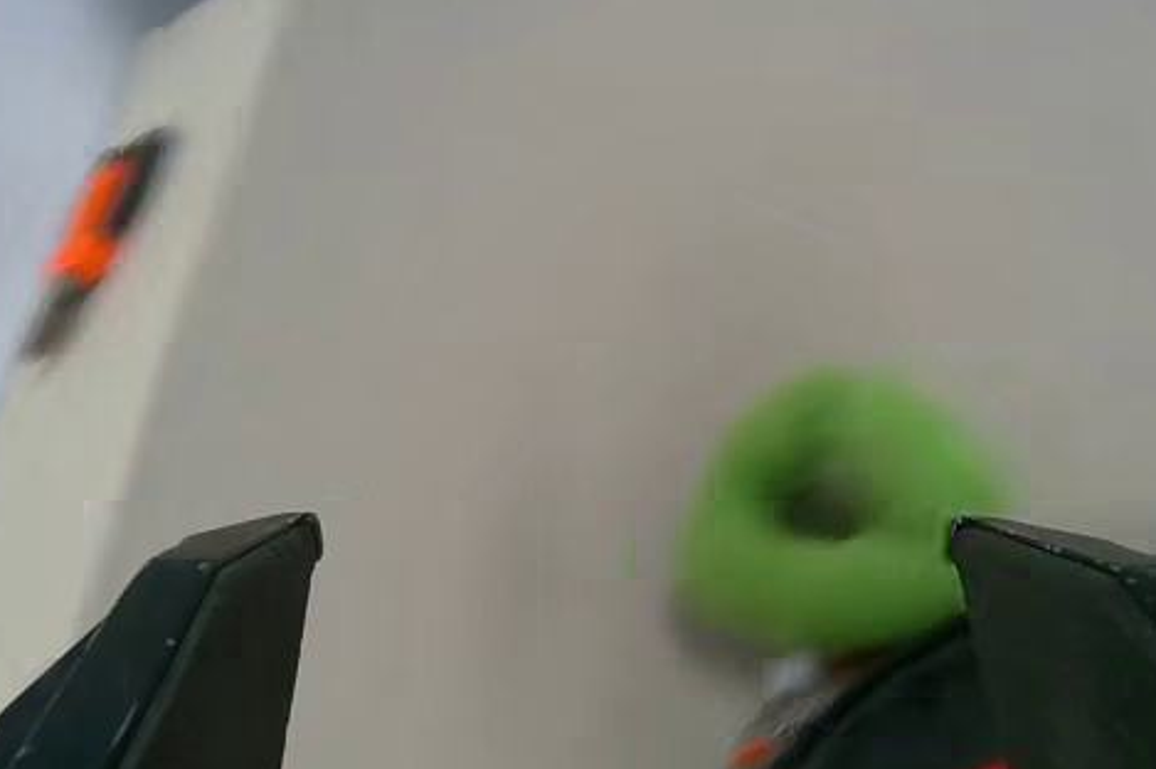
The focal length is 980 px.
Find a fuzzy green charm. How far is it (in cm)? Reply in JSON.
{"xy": [856, 447], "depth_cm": 17.0}
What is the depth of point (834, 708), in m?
0.164
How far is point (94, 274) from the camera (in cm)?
52.8
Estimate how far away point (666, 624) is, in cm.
20.0
